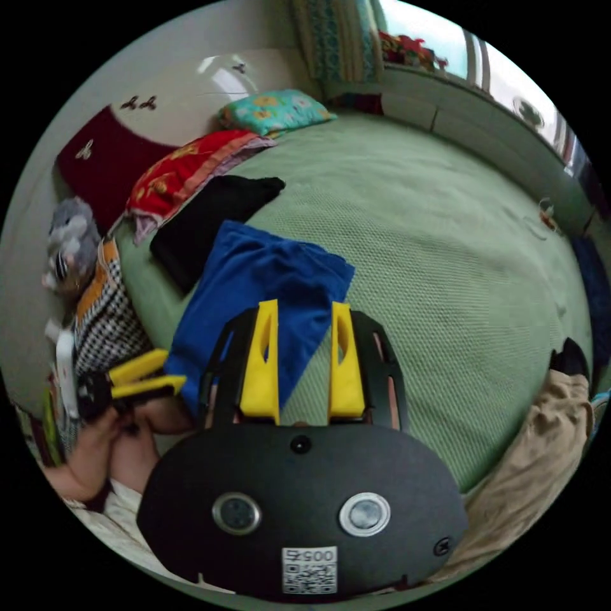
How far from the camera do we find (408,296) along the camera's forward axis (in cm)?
26.5

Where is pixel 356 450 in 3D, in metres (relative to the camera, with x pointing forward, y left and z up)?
(0.043, -0.015, -0.043)

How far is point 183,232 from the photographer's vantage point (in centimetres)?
37.7

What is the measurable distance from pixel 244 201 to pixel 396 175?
1.419ft

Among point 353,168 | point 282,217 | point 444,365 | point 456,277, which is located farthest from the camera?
point 353,168

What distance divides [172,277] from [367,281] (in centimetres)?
43.4

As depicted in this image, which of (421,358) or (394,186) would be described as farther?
(394,186)

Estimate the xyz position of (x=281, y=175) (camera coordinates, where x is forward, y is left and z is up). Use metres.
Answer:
(0.449, 0.079, 0.409)

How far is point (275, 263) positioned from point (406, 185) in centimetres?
42.6

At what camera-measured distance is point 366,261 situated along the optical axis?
0.297 meters

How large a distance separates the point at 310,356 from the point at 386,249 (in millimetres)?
234

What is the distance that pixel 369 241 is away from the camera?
1.019 ft

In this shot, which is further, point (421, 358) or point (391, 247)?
point (391, 247)

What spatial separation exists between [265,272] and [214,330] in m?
0.134

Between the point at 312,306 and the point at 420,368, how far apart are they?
7.51 inches

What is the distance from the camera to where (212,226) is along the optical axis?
367mm

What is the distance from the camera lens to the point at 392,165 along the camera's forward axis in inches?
16.62

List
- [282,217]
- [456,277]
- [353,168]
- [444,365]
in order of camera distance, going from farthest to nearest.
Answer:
1. [353,168]
2. [282,217]
3. [456,277]
4. [444,365]

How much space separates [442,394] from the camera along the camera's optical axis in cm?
20.2

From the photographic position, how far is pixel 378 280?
282 mm

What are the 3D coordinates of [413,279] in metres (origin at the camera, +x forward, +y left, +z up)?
(0.276, -0.184, 0.054)

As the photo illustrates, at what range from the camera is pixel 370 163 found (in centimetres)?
43.0
